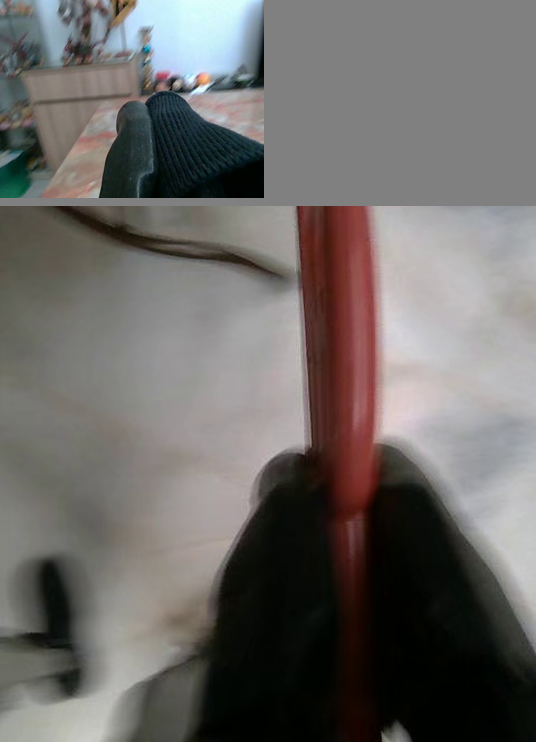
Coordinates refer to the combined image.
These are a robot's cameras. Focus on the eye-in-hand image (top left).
**Of the two, point (100, 134) and the black knit garment @ (199, 147), which one is farther back? Tell me briefly.**
Point (100, 134), I'd say.

**Looking at this photo, is point (68, 59) or point (154, 130) farther from where the picture was taken? Tell me briefly.**
Probably point (68, 59).

**Could you check which is nearer to the camera, point (183, 122) or point (132, 105)? Answer in a sentence.**
It looks like point (183, 122) is nearer.

